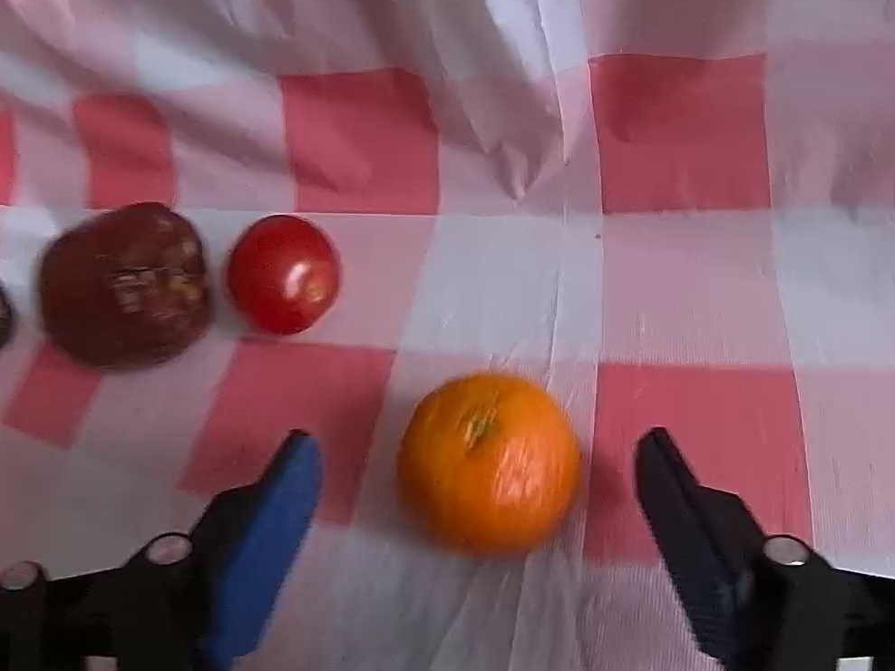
closest to cam between the large dark red fruit and the orange?
(1) the large dark red fruit
(2) the orange
Answer: 2
How much is the width of the orange?
(1) 10 millimetres
(2) 38 millimetres
(3) 24 millimetres
(4) 16 millimetres
Answer: 2
From this vantage point, how far off is the red tomato?
(1) 21 millimetres
(2) 79 millimetres
(3) 40 millimetres
(4) 153 millimetres
Answer: 4
